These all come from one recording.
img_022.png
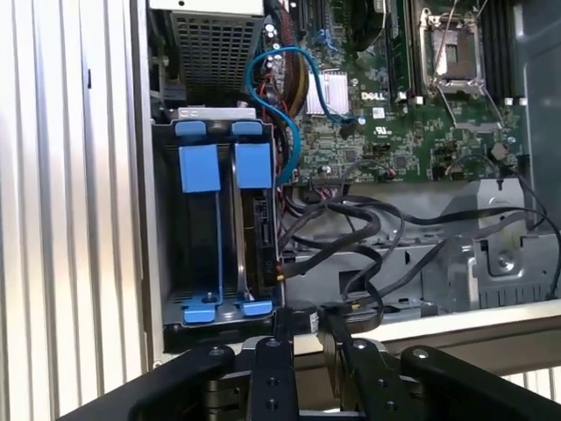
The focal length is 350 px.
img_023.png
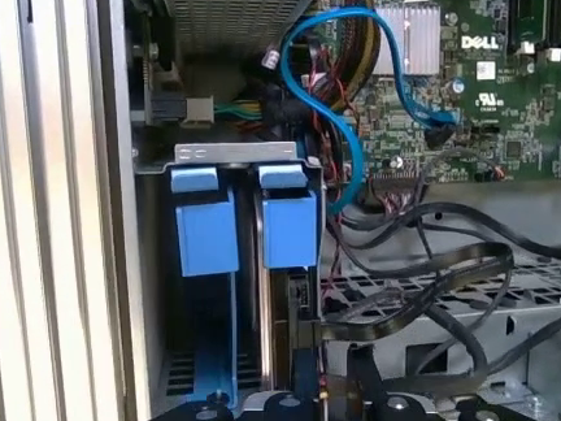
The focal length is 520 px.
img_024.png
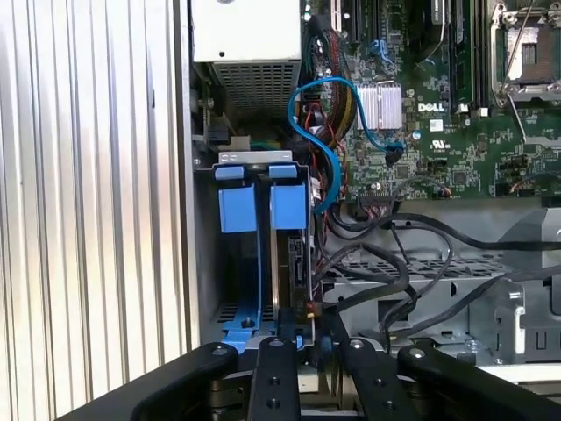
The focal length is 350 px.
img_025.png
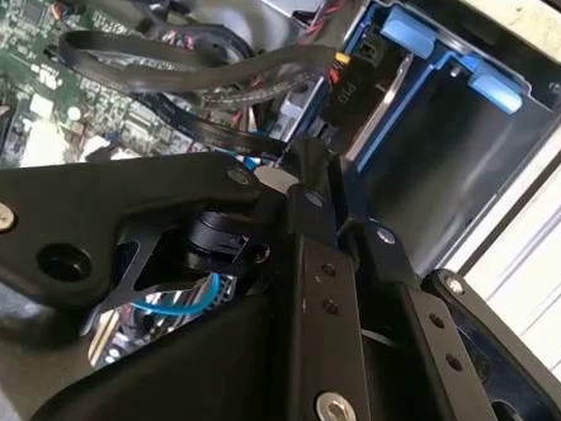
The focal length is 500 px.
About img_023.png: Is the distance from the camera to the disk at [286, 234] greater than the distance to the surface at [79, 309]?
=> No
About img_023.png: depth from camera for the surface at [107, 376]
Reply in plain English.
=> I'd estimate 0.35m.
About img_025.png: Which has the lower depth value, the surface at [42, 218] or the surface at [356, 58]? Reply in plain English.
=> The surface at [42, 218] is in front.
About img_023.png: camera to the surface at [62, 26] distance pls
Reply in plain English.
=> It's roughly 0.32m from the lens.
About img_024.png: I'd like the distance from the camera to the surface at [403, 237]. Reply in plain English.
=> Roughly 0.36m from the viewpoint.
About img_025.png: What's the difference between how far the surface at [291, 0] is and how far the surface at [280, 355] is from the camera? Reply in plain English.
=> Approximately 0.13m.
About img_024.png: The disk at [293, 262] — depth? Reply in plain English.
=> About 0.22m from the camera.
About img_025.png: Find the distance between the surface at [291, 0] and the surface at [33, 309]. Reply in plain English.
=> ~0.17m
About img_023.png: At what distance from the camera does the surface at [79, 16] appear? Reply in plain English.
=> Maybe 0.32m.
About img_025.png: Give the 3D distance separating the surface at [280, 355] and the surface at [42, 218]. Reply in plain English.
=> ~0.04m
